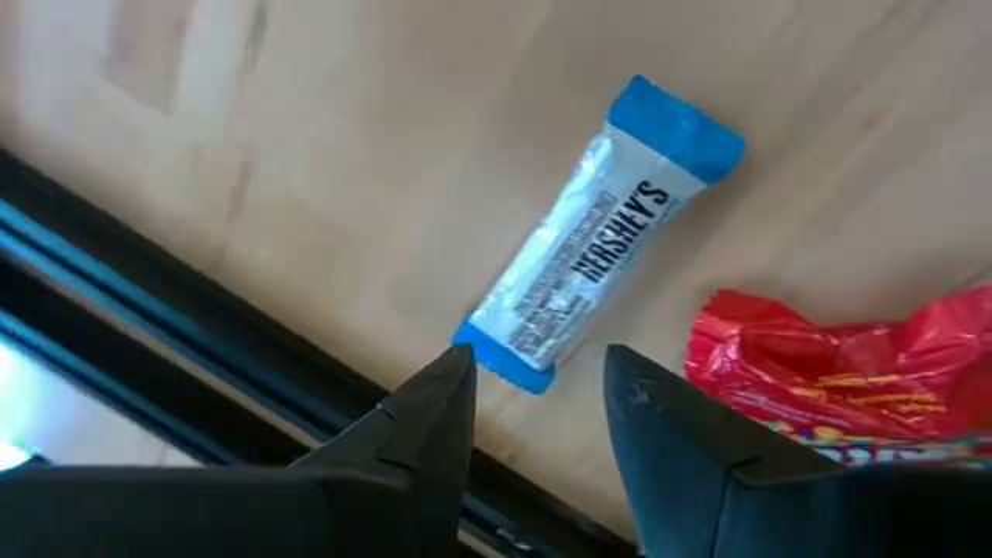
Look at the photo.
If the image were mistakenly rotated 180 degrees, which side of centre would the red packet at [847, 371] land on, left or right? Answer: left
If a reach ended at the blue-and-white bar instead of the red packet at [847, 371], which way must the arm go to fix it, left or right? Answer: right
